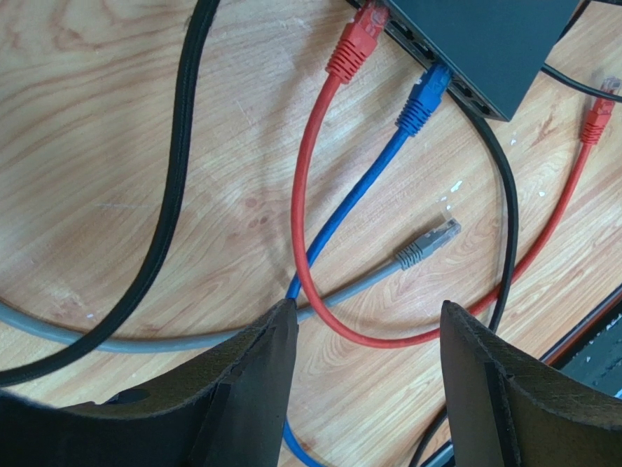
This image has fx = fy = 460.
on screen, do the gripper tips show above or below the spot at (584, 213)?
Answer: below
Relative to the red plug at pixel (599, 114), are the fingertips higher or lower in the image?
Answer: lower
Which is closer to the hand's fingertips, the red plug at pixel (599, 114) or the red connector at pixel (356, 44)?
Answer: the red connector
